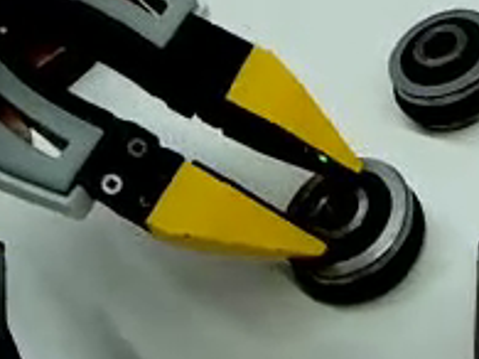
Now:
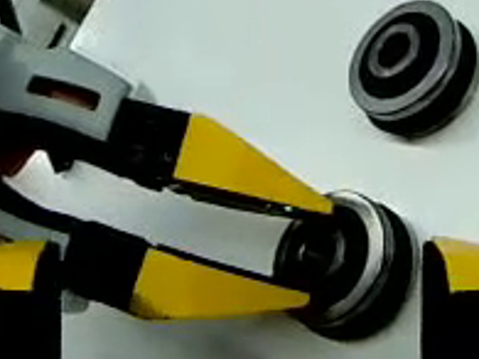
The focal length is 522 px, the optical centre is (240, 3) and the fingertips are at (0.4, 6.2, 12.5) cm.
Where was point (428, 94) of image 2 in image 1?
[464, 90]
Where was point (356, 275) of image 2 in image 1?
[371, 238]
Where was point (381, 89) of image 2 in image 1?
[420, 76]
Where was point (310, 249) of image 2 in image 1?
[330, 204]
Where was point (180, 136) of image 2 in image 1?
[239, 62]
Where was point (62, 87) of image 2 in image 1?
out of view
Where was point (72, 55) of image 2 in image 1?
out of view
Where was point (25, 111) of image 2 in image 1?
[84, 0]
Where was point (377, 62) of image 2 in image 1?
[422, 51]
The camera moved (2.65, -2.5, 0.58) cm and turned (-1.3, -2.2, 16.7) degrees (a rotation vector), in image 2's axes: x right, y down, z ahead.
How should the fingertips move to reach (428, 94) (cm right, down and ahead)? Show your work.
Match in image 1: (464, 90)
Lens distortion: large, but it mostly cancels out here
Without the rotation = (464, 90) rotated by (1.3, 2.2, -16.7) degrees = (502, 8)
Shift in y = 8 - 94 = -86 px
Pixels from centre = 8 - 3 = 5 px
Depth = (focal length · move down - pixels from centre · move ahead) / shift = (522 · (-2.5) - 5 · 0.58) / (-86) = (-1305 - 2.9) / (-86) = -1307.9 / (-86) = 15.2 cm
Right of the camera ≈ 5.8 cm
Down from the camera ≈ 2.8 cm
Offset = (right, down, depth) - fingertips = (5.8, 2.8, 15.2) - (0.4, 6.2, 12.5) = (5.4, -3.4, 2.7) cm
Is that point where the fingertips would close? no
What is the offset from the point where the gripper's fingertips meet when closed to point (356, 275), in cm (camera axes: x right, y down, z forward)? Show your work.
Match in image 1: (371, 238)
Lens distortion: too large to triangulate
Depth by eye ≈ 12.1 cm
Right of the camera ≈ 3.0 cm
Down from the camera ≈ 7.1 cm
Offset = (right, down, depth) - fingertips = (3.0, 7.1, 12.1) - (0.4, 6.2, 12.5) = (2.6, 0.9, -0.4) cm
Is that point where the fingertips would close? maybe
